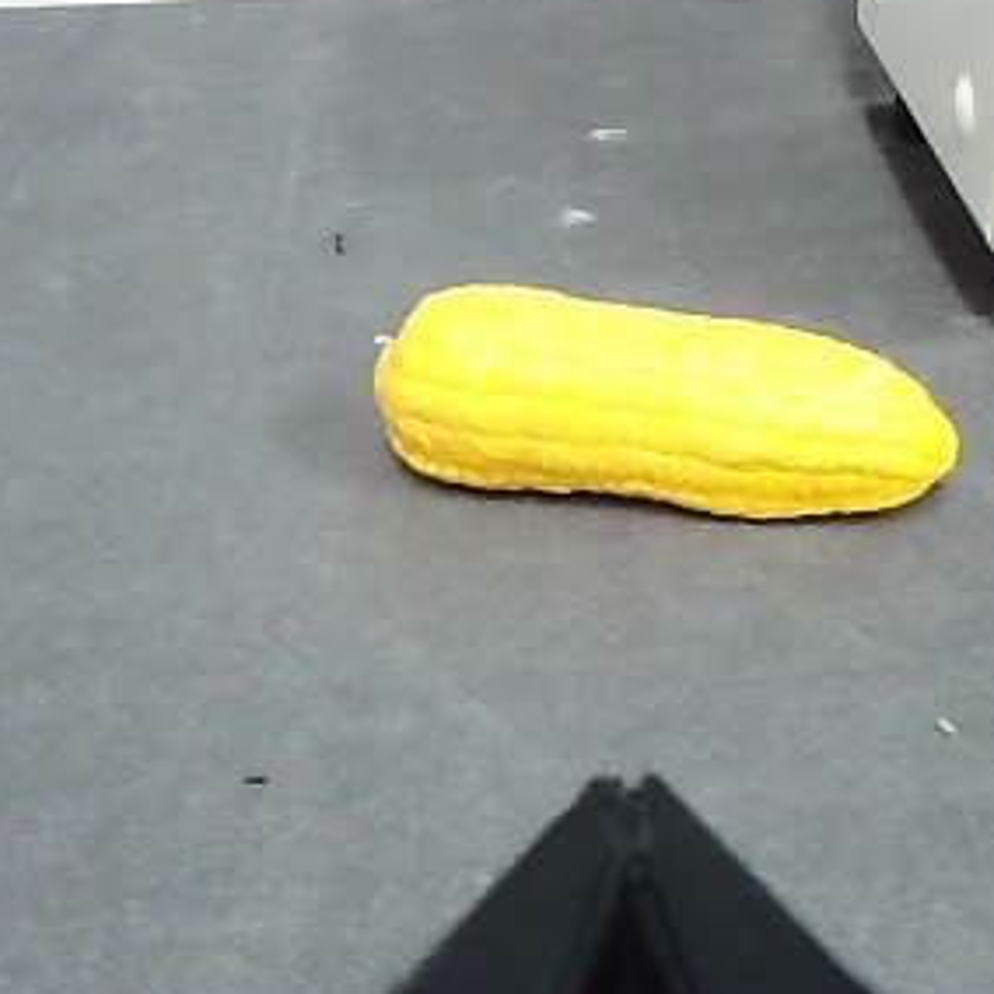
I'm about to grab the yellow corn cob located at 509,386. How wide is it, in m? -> About 0.044 meters.
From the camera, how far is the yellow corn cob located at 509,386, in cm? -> I'd estimate 35.7 centimeters.
